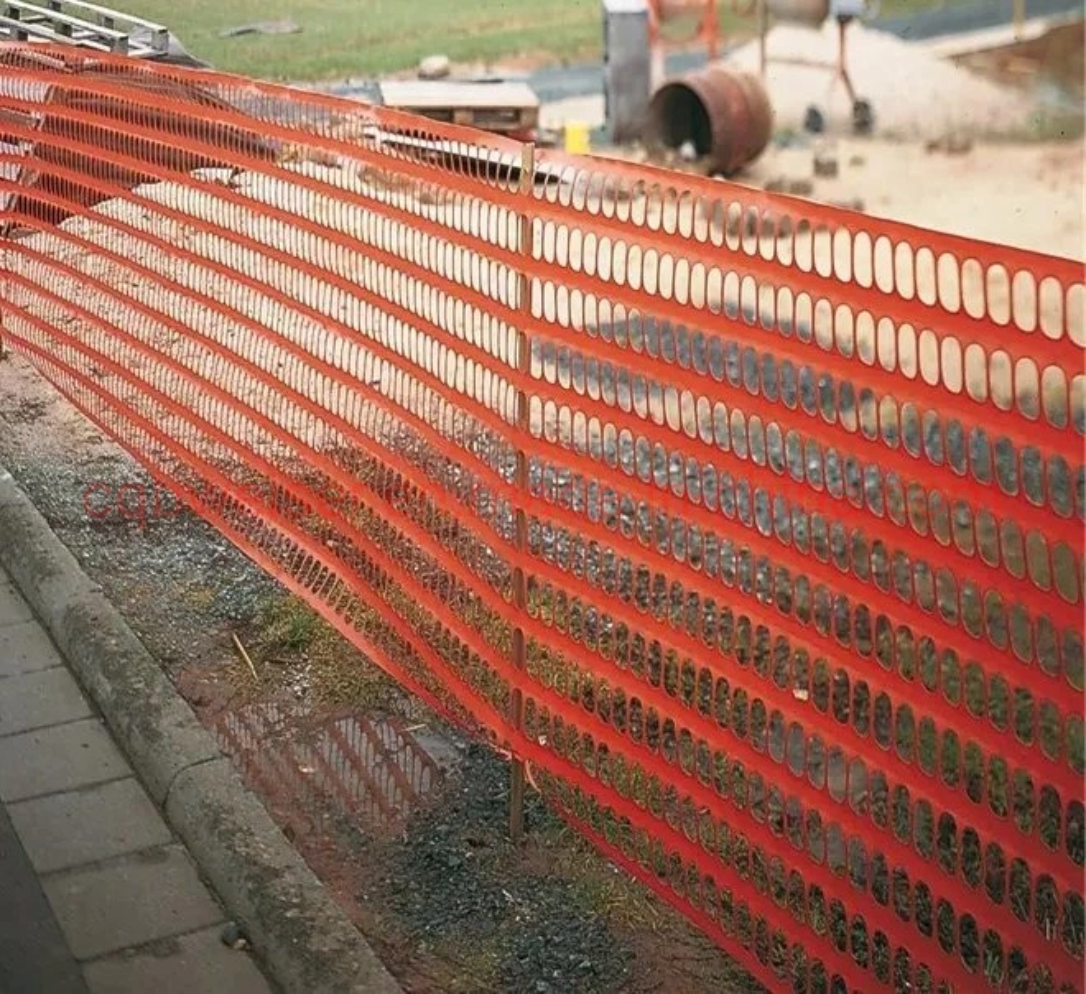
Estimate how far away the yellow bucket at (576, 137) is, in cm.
1520.3
